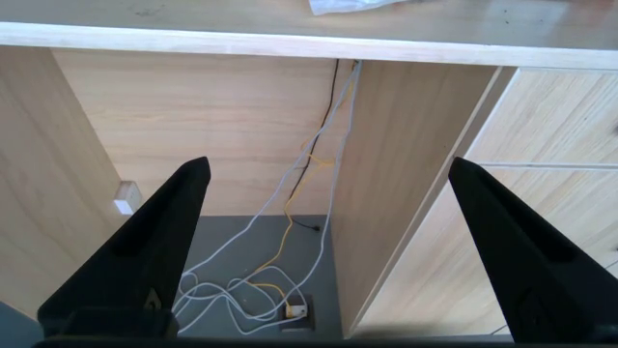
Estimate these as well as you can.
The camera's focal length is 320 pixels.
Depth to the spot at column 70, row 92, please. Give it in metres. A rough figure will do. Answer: 0.79 metres
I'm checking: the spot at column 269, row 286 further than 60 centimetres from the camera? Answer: Yep
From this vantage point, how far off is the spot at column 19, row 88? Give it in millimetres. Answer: 648 millimetres
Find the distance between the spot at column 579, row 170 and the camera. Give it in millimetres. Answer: 378 millimetres
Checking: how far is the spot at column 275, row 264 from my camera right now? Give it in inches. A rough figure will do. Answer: 44 inches
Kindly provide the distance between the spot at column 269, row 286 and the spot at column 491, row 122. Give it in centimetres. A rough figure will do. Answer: 90 centimetres
